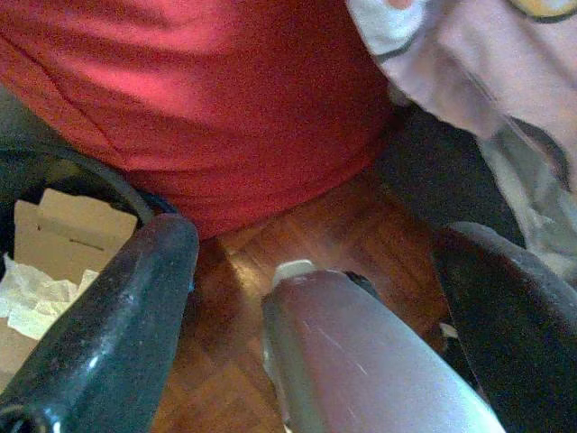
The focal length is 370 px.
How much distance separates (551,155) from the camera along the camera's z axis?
0.261 m

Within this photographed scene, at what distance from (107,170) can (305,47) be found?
20.0 cm

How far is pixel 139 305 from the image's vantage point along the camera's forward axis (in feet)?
0.208

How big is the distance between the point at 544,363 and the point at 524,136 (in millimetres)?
256

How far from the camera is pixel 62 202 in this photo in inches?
15.02

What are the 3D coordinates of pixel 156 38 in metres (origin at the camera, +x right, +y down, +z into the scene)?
(-0.079, -0.107, 0.217)

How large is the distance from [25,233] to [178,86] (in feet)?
0.924

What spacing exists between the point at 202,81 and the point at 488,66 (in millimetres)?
201

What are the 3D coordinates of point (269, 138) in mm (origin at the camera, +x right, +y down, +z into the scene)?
(-20, -81, 373)

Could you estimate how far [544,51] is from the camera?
0.224 m

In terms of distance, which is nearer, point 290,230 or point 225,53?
point 225,53

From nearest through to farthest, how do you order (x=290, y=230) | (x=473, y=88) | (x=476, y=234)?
(x=476, y=234) → (x=473, y=88) → (x=290, y=230)

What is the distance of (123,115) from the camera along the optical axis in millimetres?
260

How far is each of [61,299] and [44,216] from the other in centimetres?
10.3

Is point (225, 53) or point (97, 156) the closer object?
point (225, 53)

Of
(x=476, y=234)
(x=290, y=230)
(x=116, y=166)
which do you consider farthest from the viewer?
(x=290, y=230)

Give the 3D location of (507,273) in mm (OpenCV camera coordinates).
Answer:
(44, 11, 72)

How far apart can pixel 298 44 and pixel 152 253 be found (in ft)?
0.843

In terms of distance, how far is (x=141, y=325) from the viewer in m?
0.064

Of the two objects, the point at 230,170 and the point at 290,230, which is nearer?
the point at 230,170

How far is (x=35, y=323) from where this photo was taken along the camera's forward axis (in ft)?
1.362

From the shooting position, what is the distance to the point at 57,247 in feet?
1.335

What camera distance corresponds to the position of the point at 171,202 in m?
0.404
